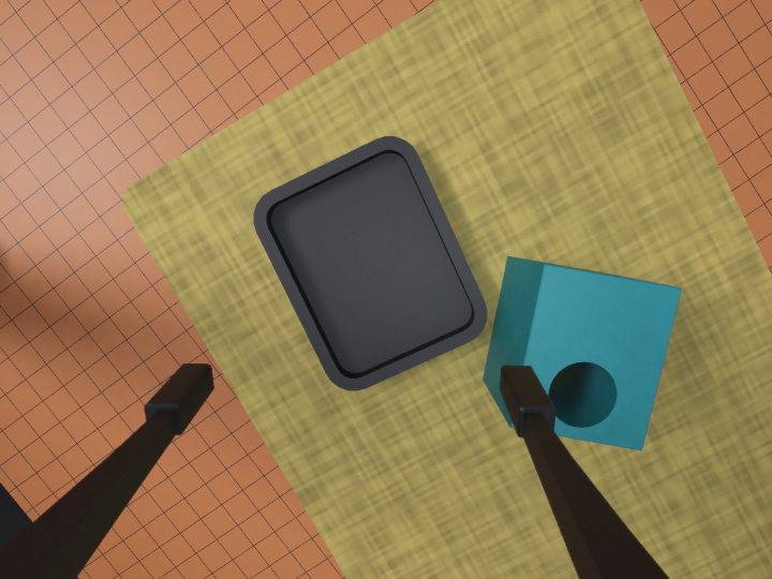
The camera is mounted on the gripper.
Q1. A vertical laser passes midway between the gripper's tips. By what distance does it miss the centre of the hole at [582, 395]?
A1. Approximately 9.1 cm

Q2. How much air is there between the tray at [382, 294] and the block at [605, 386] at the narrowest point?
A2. Approximately 0.7 cm

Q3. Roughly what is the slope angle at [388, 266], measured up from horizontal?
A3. Approximately 0°

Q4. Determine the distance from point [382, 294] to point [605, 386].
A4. Approximately 11.6 cm

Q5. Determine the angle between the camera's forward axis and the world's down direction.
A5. Approximately 7°

